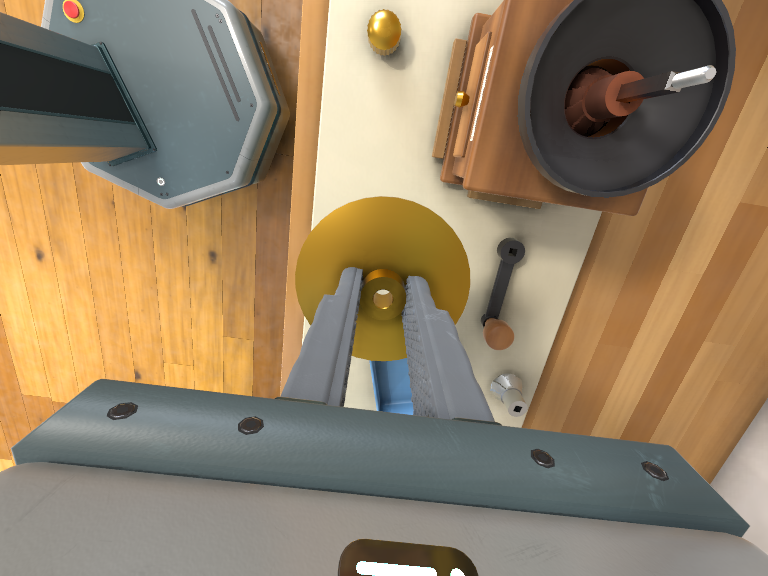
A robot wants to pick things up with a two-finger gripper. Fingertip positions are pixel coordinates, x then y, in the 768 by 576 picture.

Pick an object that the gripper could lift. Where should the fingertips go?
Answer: [[354, 34], [412, 36]]

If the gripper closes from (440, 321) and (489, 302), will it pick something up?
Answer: No

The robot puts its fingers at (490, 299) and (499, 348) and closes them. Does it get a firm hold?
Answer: Yes

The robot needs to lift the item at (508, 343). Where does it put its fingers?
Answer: [[471, 336], [513, 313]]

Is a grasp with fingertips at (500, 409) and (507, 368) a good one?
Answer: Yes

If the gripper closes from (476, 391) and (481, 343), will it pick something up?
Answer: No

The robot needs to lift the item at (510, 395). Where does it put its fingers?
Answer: [[505, 412], [509, 365]]

